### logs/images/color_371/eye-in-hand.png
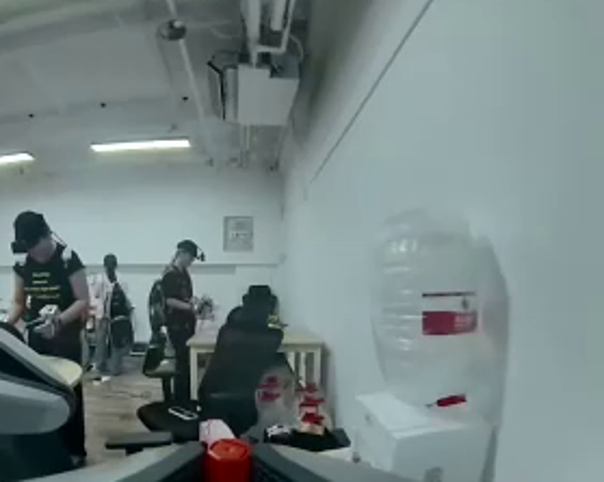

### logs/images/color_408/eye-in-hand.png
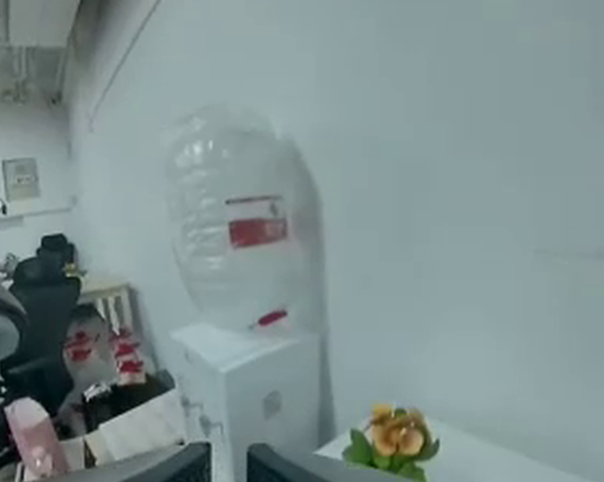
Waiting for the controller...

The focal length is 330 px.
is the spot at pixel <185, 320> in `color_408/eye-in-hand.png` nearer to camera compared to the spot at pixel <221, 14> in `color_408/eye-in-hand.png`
No.
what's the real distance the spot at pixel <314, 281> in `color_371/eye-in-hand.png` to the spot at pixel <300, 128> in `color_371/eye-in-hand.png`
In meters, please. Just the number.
1.7
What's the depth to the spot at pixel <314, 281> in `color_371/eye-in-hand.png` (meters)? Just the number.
2.8
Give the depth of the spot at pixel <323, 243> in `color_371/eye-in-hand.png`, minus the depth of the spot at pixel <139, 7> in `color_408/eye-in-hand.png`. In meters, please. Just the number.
1.2
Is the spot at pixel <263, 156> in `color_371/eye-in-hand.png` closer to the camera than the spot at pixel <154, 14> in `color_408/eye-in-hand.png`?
No.
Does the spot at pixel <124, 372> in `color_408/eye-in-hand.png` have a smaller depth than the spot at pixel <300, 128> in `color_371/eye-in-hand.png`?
Yes.
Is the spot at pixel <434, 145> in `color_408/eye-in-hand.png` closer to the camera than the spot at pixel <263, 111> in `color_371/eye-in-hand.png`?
Yes.
